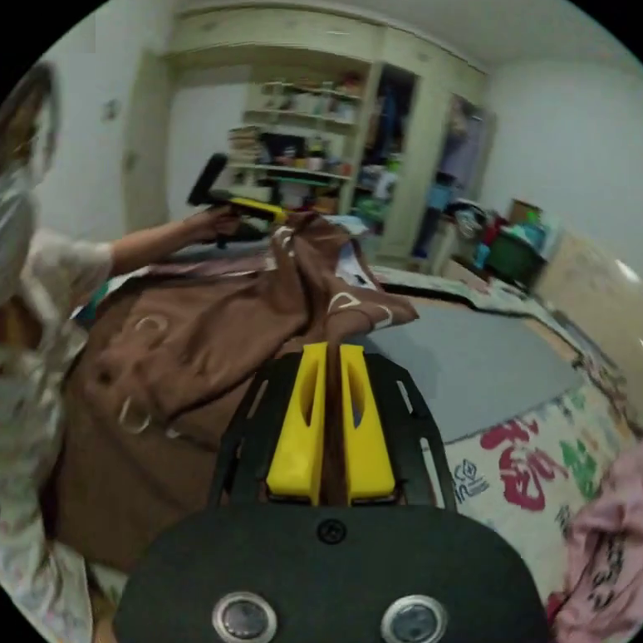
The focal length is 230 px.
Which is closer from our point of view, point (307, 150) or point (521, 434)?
point (521, 434)

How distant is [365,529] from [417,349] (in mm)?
678

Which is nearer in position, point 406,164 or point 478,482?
point 478,482

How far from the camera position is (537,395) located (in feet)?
1.87

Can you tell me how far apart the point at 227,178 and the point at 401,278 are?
3.38 meters

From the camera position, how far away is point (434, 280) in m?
1.39

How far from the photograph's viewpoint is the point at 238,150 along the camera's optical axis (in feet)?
8.40

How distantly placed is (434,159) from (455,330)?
3539mm

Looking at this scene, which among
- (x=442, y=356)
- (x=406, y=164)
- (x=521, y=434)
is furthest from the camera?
(x=406, y=164)

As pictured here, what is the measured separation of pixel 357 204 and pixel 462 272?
192.9cm

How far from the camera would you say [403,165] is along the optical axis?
295.0 cm

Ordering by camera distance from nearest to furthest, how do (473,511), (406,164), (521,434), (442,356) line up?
(473,511) < (521,434) < (442,356) < (406,164)

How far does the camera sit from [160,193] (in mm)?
3083

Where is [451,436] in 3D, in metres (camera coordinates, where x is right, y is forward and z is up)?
(0.271, 0.395, -0.232)

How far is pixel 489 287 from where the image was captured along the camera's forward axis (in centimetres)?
175.8

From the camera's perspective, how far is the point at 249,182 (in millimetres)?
2912

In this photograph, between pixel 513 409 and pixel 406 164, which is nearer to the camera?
pixel 513 409

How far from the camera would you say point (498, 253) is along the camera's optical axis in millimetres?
2164

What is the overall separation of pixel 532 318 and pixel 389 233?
2.64 metres

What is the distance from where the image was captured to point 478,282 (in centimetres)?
205.1

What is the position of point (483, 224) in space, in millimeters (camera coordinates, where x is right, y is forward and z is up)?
(2112, 2527, 1354)

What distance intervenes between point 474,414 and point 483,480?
18.1cm

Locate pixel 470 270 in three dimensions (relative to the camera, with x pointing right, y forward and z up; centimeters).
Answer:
(162.0, 222.1, 60.3)
